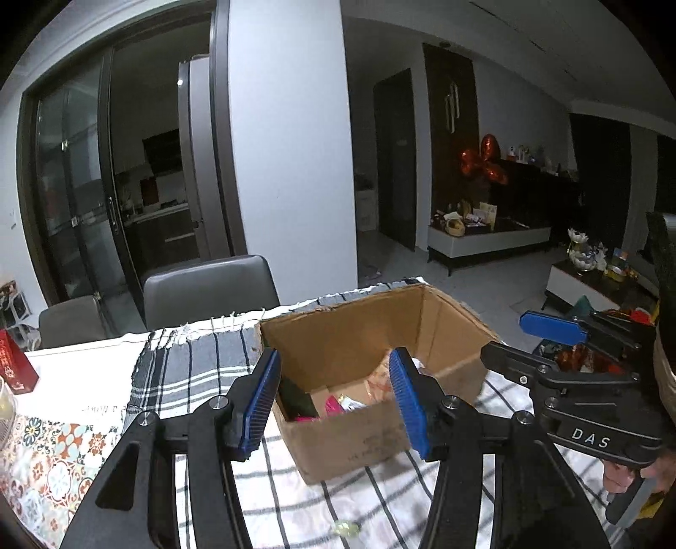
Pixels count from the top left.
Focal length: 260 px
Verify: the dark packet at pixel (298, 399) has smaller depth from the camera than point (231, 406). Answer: no
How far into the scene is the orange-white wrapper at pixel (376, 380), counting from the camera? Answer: roughly 33.7 centimeters
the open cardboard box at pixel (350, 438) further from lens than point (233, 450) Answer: yes
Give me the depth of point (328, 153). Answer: roughly 116.3 centimeters
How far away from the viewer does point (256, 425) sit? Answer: roughly 7.8 centimeters
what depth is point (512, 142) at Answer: roughly 216.8 centimeters
